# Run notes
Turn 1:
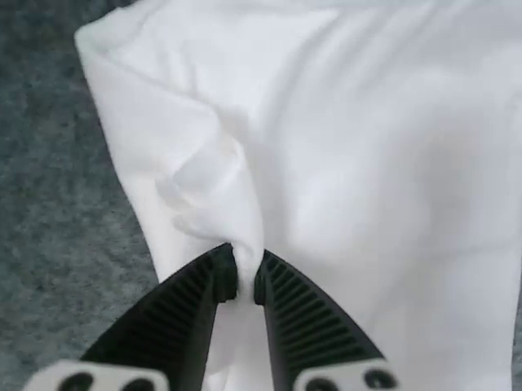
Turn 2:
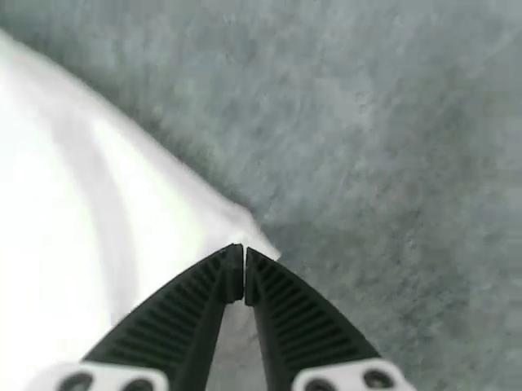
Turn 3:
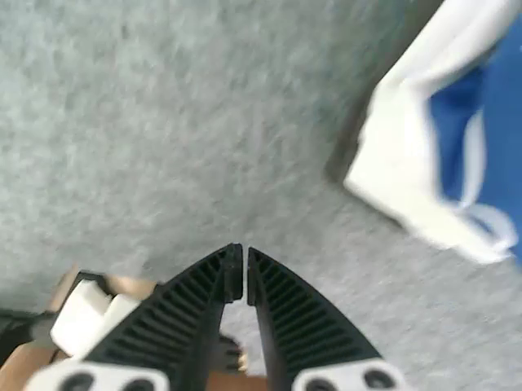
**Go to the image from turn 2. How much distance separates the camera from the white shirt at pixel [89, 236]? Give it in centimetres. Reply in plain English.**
The picture puts the white shirt at pixel [89, 236] at a depth of 14.4cm.

